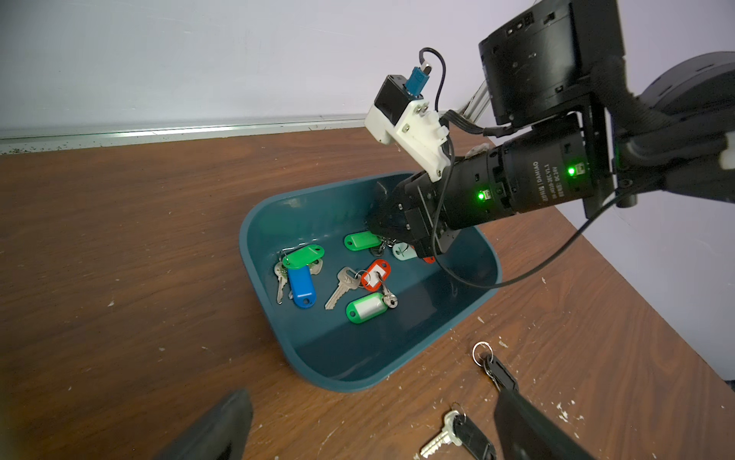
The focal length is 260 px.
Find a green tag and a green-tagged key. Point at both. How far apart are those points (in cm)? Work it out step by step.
Green tag: at (366, 307), depth: about 27.0 cm
Green-tagged key: at (310, 253), depth: about 27.9 cm
Offset across the image: about 8.0 cm
Depth offset = 27.9 - 27.0 = 0.9 cm
Distance = sqrt(offset across the image^2 + depth offset^2) = sqrt(8.0^2 + 0.9^2) = 8.1 cm
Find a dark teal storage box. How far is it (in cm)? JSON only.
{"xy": [343, 355], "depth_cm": 24.3}
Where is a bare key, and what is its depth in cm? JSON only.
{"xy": [348, 281], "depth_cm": 28.5}
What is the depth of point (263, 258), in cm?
26.1
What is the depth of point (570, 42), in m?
0.146
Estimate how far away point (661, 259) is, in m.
0.497
